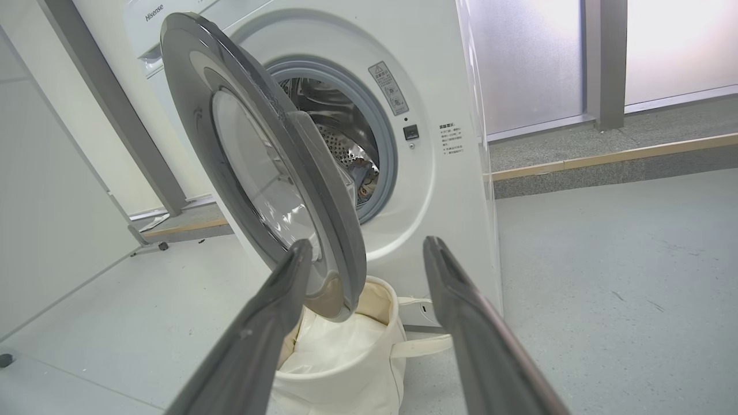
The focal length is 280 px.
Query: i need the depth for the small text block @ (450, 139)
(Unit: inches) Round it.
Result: 17 in
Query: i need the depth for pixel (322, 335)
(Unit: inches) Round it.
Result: 26 in
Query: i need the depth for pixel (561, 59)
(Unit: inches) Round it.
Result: 43 in
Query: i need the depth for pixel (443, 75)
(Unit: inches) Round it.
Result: 16 in
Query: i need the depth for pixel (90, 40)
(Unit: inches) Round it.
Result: 66 in
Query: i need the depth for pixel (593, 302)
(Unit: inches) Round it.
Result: 25 in
